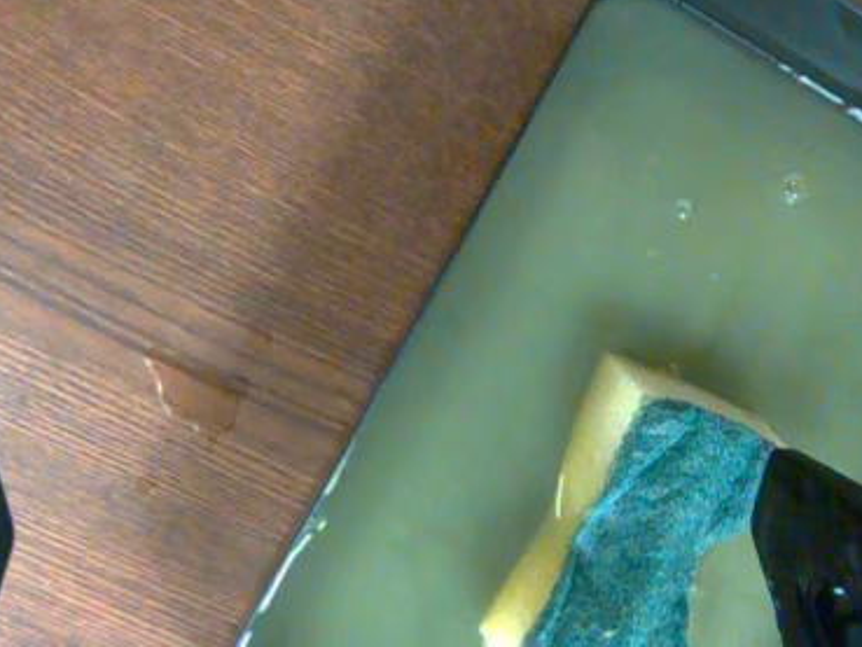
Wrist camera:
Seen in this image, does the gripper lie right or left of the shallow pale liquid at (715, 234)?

Left.

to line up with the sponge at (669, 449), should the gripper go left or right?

Right.

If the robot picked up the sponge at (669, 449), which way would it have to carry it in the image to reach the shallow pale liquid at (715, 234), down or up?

Up.

